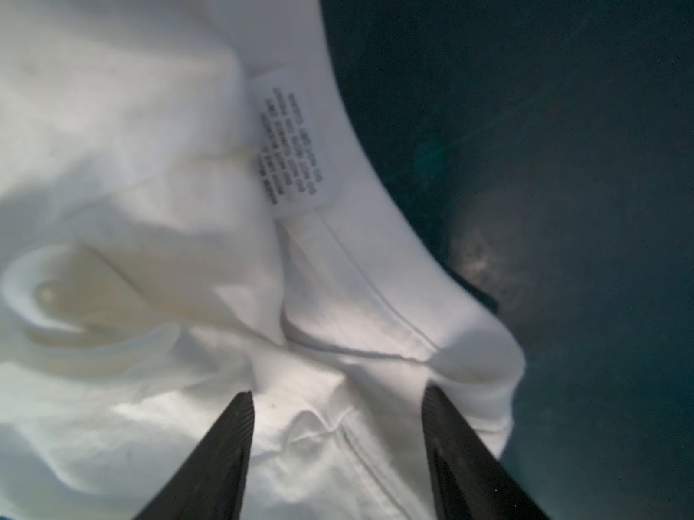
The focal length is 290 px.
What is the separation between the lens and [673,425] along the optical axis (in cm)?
10.2

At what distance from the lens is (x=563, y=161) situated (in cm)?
6.7

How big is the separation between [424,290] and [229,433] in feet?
0.203

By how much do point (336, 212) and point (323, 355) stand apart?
0.142ft

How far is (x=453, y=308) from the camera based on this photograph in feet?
0.274

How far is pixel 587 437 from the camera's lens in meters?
0.108

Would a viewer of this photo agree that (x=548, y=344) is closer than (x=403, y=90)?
No

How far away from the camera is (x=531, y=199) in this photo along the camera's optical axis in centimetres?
7.2

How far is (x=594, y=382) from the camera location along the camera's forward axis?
0.096m

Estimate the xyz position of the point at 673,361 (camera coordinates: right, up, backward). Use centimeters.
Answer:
(9.2, -2.7, -9.0)

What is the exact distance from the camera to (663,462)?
0.110 metres

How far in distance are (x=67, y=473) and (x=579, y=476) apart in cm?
19.3

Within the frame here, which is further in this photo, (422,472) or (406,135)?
(422,472)

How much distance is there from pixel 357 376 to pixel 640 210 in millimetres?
82

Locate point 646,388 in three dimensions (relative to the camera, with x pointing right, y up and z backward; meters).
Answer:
(0.089, -0.036, -0.095)

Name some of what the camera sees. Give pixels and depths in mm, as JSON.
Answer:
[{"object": "care label", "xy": [291, 148], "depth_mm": 66}]

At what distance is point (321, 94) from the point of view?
0.063 m

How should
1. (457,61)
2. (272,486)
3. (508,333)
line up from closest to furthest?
(457,61)
(508,333)
(272,486)
